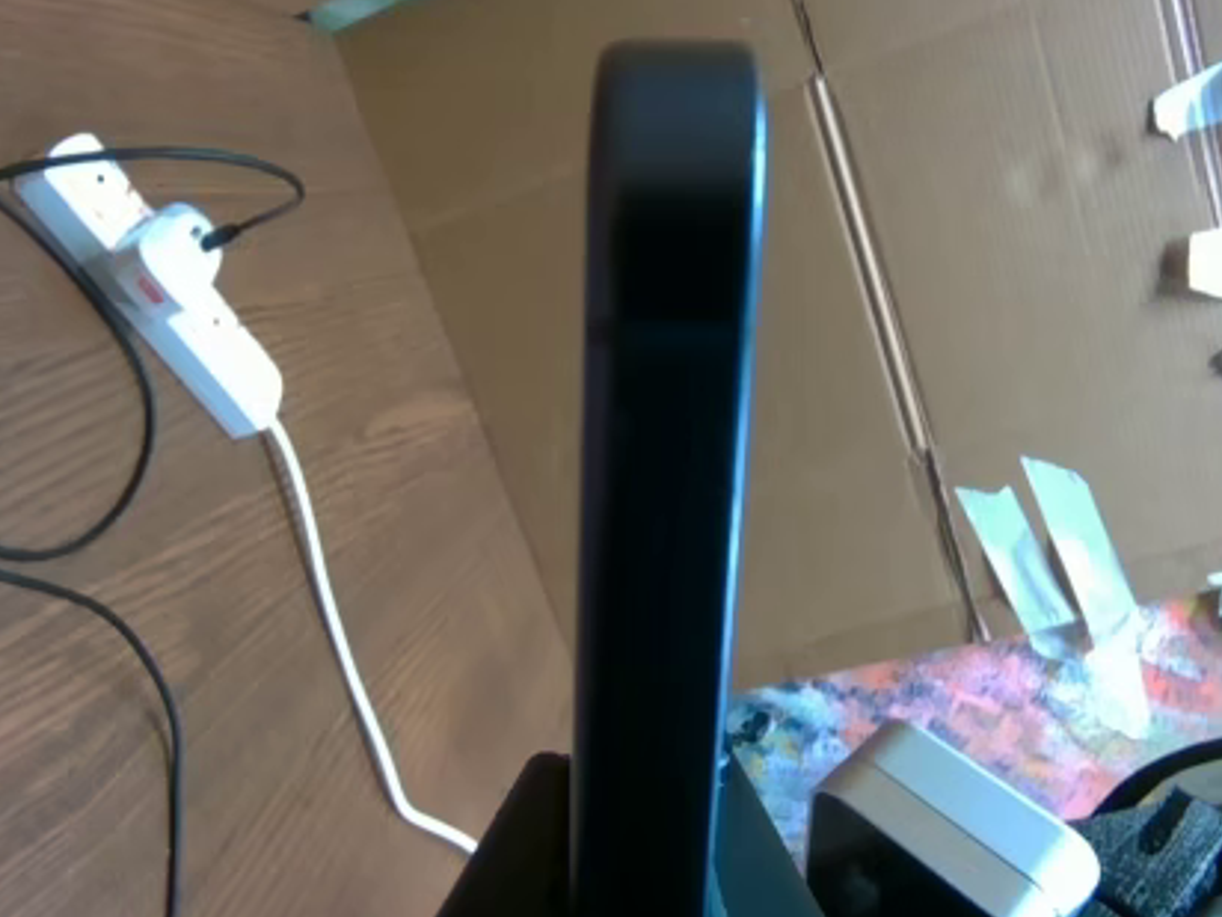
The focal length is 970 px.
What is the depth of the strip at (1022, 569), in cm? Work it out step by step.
Real size ≈ 16.4 cm
Edge pixels: (983, 493), (1052, 628)
Apparent size = √((1052 − 983)² + (628 − 493)²) = 152 px
Distance from the camera = focal length × real size ÷ apparent size = 970 × 16.4 ÷ 152 = 104.7 cm
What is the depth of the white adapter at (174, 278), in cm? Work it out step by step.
Real size ≈ 18.9 cm
Edge pixels: (73, 163), (281, 399)
Apparent size = √((281 − 73)² + (399 − 163)²) = 315 px
Distance from the camera = focal length × real size ÷ apparent size = 970 × 18.9 ÷ 315 = 58.2 cm
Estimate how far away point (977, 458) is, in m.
0.968
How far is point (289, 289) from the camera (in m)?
0.763
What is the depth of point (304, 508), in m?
0.685
